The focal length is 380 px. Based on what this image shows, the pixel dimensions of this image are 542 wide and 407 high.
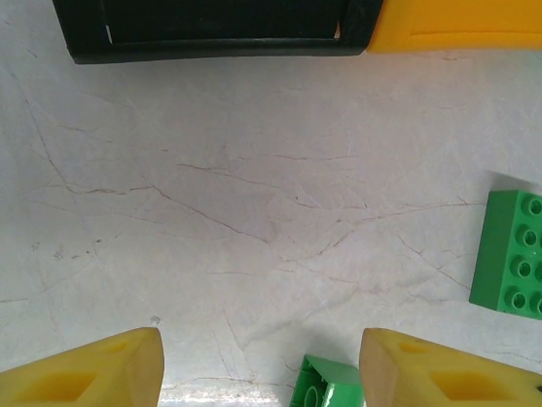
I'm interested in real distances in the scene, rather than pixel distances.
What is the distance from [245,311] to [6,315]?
0.338ft

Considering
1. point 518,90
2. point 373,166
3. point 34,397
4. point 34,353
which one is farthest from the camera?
point 518,90

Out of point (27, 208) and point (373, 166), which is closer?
point (27, 208)

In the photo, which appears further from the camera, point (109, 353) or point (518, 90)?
point (518, 90)

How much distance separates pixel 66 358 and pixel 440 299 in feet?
0.62

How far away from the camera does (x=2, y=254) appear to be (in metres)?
0.16

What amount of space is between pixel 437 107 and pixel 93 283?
19.5 cm

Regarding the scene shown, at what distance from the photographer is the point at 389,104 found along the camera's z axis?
20.3cm

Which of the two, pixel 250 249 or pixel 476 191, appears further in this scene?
pixel 476 191

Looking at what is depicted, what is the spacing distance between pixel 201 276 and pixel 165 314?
0.02 m

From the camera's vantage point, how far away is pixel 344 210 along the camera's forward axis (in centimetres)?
19.5

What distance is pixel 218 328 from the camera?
0.18m

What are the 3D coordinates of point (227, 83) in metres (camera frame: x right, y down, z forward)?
(-0.021, -0.057, 0.182)

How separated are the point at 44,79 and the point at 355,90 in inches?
5.78

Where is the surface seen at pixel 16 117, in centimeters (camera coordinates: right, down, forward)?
(-10.9, -3.7, 15.9)

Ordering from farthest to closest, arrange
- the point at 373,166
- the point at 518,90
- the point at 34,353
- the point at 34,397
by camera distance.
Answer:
the point at 518,90 → the point at 373,166 → the point at 34,353 → the point at 34,397

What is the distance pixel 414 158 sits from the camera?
20.6 cm

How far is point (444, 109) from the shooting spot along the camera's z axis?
211 millimetres

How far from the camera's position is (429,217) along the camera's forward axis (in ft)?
0.68

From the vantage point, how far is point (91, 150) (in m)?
0.17

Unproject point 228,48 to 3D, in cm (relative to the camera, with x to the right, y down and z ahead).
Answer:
(-1.7, -6.2, 15.1)

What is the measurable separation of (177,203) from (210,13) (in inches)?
3.19

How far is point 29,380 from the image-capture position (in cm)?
6.5
